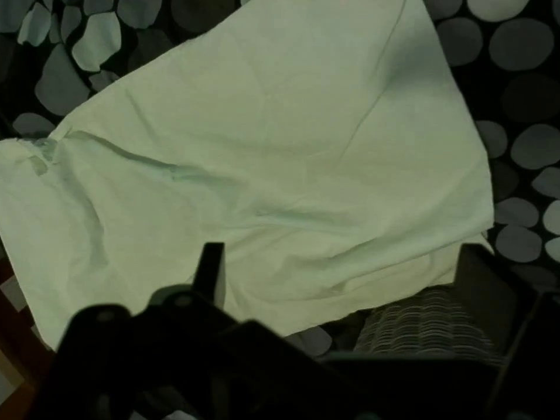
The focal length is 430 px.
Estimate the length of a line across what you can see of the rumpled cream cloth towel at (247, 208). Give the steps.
Physical size: about 39.0 cm
Edges: (192, 39), (289, 335)
Size in pixels = sqrt((289 - 192)^2 + (335 - 39)^2) = 311 px
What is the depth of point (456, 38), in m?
0.347
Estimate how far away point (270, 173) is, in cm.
48.5
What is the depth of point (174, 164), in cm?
52.7
